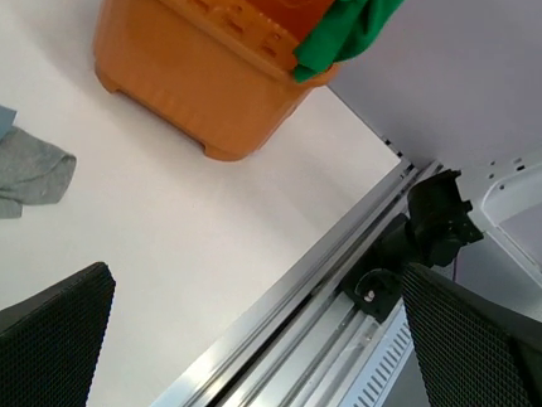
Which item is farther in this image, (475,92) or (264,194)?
(475,92)

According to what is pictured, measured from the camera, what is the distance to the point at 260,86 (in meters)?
0.50

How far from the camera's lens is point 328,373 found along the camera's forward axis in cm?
51.0

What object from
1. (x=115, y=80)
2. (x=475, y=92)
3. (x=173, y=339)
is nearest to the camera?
(x=173, y=339)

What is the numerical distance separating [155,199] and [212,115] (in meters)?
0.11

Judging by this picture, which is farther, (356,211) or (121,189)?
(356,211)

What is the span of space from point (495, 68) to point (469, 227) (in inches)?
14.10

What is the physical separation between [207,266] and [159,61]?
0.732 ft

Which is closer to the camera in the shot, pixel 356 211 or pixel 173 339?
pixel 173 339

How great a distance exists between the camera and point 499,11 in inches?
28.90

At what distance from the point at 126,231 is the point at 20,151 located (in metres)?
0.13

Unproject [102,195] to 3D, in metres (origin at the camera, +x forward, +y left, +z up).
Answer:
(0.499, 0.172, 0.008)

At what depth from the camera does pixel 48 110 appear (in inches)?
20.72

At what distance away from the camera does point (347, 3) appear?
41.8 centimetres

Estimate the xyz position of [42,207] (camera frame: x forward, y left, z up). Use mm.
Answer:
(458, 216, -4)

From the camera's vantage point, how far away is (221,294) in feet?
1.65

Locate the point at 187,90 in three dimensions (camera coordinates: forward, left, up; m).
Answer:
(0.537, 0.092, 0.123)

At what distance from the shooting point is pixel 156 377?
0.42 meters

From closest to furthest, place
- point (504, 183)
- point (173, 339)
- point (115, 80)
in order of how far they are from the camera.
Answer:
point (173, 339) → point (504, 183) → point (115, 80)

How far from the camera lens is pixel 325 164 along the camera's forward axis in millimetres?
722

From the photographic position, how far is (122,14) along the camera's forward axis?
0.50 m

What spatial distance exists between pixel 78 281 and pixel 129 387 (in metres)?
0.32

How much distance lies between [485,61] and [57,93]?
626mm
